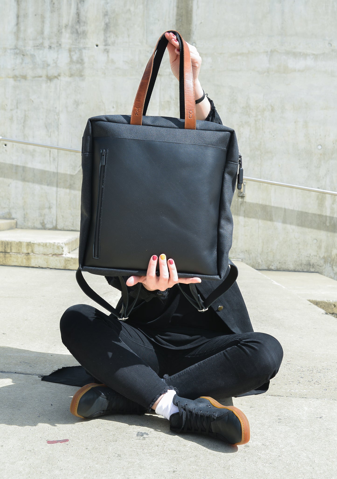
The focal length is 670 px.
How far is the black sneaker at (210, 420) located from the black backpack at (158, 191)? -> The distance is about 0.6 m.
Given 1 m, is the black sneaker at (210, 420) nearer the camera than that? (Y/N) -> N.
Distance from camera to the white sock at (167, 405): does it exceed 3 m? (Y/N) -> N.
Are the camera and the black backpack at (158, 191) separated by more than 3 m? (Y/N) -> N.
Tell me the distance between the camera and the black jacket at (205, 288). -> Somewhere near 1.9 m.
At what distance from the camera does the surface at (102, 400) appear? -> 1.8 m from the camera.
Tell me the distance from the viewpoint to the surface at (111, 399). -> 1.8 m or so.
